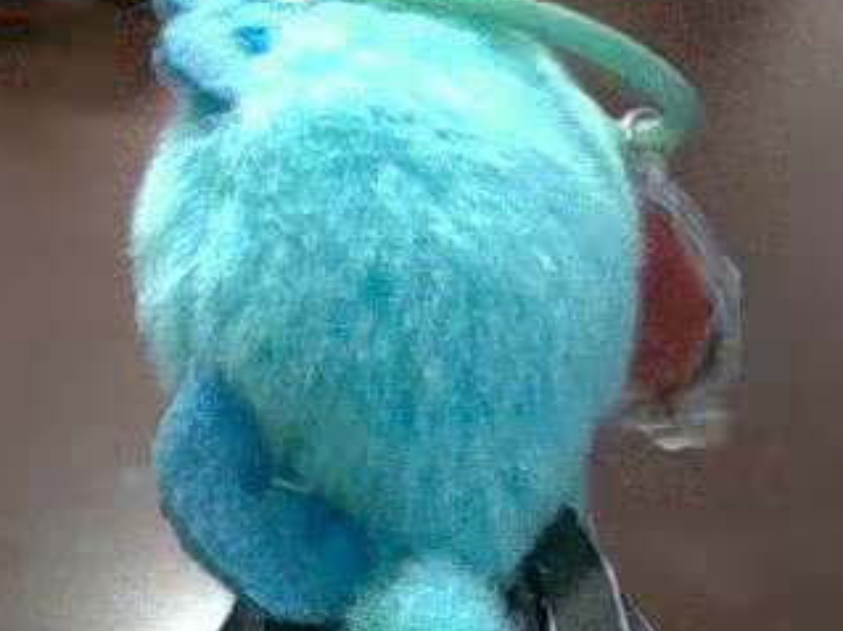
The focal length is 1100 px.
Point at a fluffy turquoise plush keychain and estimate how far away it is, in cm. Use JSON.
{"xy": [384, 244], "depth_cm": 7.4}
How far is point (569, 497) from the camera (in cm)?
8.6
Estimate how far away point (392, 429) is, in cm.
7.4
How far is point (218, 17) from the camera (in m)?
0.091
